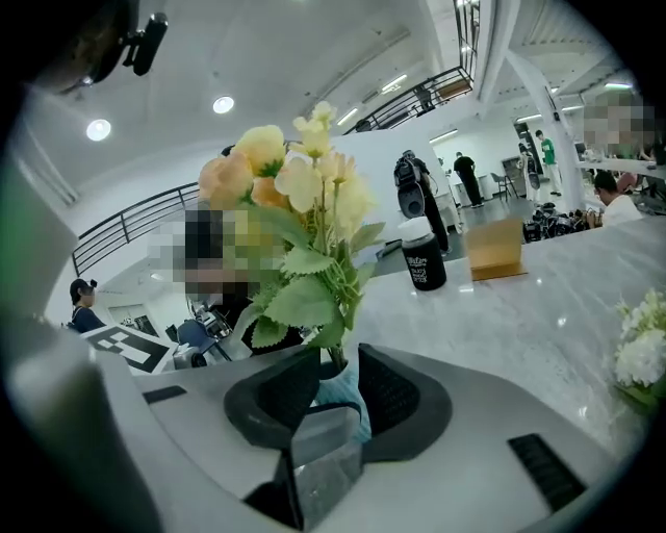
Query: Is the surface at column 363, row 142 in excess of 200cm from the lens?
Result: yes
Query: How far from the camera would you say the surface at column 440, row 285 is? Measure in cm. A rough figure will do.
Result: 32cm
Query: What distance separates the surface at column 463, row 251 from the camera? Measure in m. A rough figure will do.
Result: 1.79m
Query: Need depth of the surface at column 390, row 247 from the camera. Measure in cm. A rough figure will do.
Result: 320cm
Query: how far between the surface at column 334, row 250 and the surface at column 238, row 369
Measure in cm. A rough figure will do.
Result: 9cm
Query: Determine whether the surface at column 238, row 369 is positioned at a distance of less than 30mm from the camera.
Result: no
